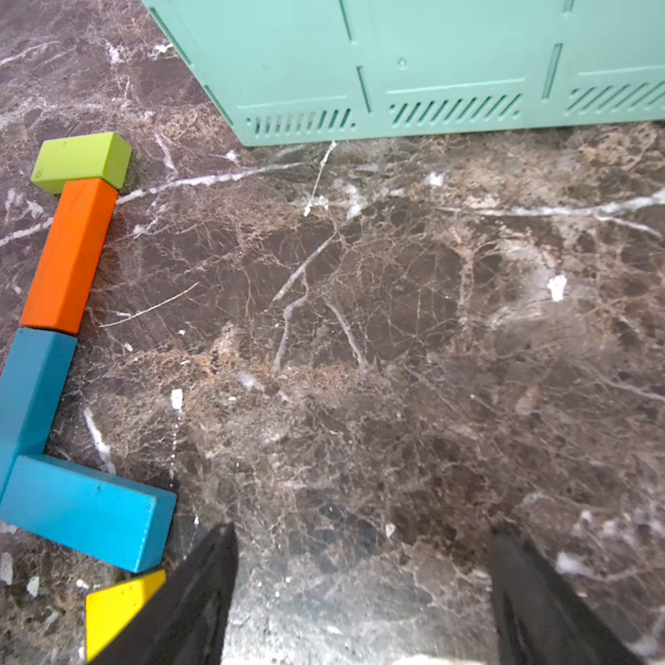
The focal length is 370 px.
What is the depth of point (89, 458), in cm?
19.7
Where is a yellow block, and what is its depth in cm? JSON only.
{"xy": [114, 603], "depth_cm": 15.8}
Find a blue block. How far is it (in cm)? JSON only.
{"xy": [100, 513], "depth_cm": 17.1}
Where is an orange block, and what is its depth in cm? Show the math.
Position in the image: (62, 280)
Edges: (48, 329), (92, 178)
Size in the image = √((92 - 48)² + (329 - 178)²) = 157 px
Real size ≈ 8.9 cm
Depth = focal length × real size / size in the image = 370 × 8.9 / 157 = 21.0 cm
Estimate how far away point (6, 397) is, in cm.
20.2
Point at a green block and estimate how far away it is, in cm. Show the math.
Position in the image: (96, 155)
Edges: (34, 167), (129, 159)
Size in the image = √((129 - 34)² + (167 - 159)²) = 95 px
Real size ≈ 6.4 cm
Depth = focal length × real size / size in the image = 370 × 6.4 / 95 = 24.9 cm
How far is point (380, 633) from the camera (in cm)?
14.5
